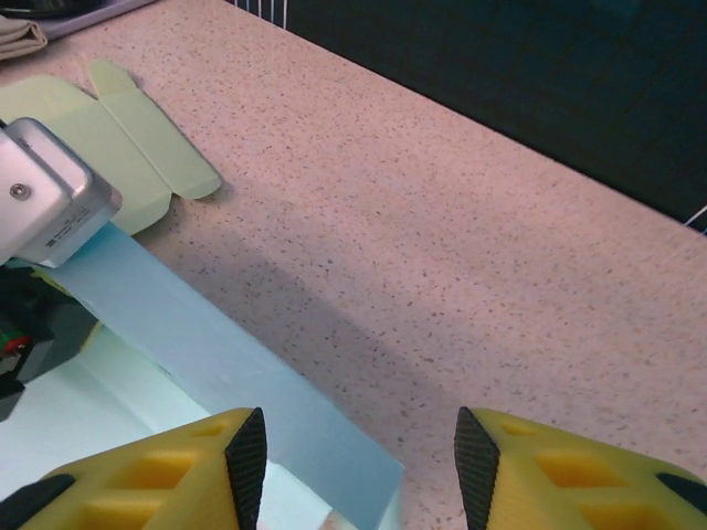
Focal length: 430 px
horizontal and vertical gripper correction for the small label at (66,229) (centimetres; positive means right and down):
-11.1, -1.4
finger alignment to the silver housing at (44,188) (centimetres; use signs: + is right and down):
-10.9, -3.2
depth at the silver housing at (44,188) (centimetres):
14.8
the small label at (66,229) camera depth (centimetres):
16.2
